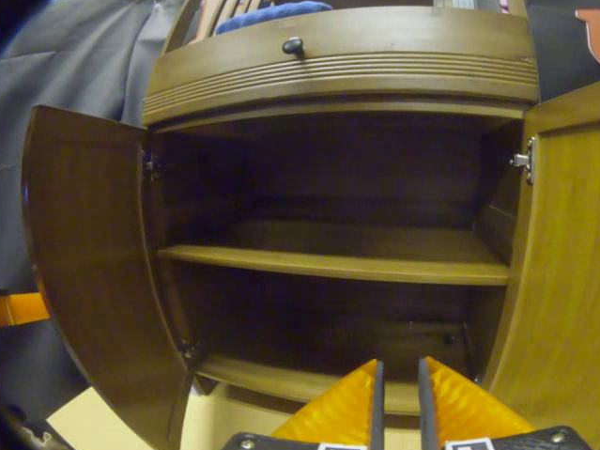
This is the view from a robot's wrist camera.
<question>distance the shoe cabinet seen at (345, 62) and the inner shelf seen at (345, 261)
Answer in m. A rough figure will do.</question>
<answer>~0.28m</answer>
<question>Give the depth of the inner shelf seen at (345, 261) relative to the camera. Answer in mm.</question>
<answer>~388mm</answer>
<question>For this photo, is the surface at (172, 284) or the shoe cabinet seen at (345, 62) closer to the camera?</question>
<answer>The shoe cabinet seen at (345, 62)</answer>
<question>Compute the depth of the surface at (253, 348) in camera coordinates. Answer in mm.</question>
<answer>~581mm</answer>
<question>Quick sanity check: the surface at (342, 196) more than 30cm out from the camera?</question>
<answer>Yes</answer>
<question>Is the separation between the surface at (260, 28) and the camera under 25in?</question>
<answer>Yes</answer>
